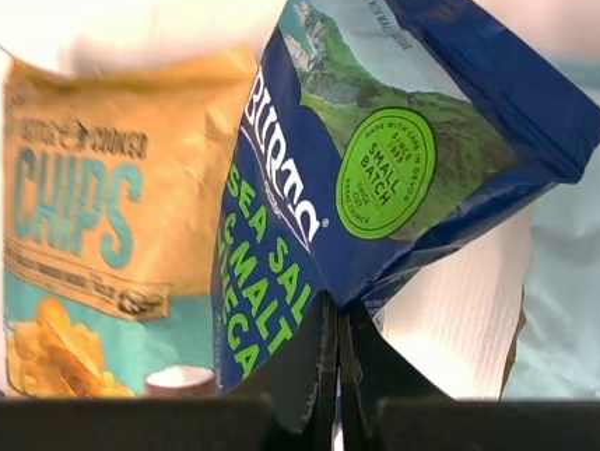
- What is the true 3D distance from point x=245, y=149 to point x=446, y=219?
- roughly 86 millimetres
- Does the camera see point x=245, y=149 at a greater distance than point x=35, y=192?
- no
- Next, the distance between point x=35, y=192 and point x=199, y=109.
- roughly 123 millimetres
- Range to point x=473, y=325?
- roughly 260 millimetres
